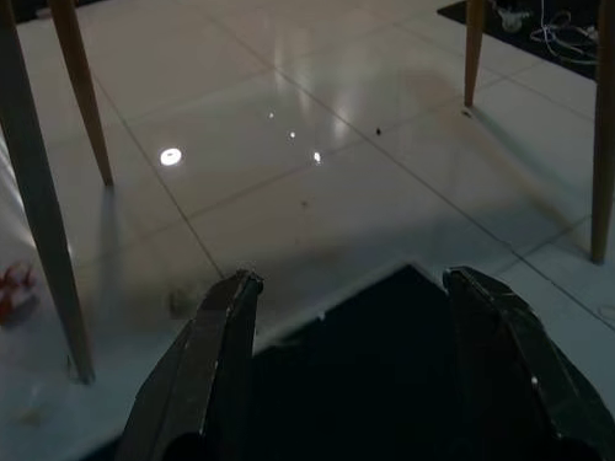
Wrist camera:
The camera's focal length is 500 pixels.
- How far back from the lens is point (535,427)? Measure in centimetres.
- Estimated at 7 centimetres.
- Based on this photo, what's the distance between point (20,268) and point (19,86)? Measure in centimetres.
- About 70 centimetres, straight-line.
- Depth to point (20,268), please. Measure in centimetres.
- Estimated at 122 centimetres.
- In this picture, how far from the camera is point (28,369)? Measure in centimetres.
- Its depth is about 103 centimetres.
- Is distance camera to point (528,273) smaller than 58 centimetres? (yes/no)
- No
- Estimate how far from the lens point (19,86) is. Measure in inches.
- That's 26 inches.
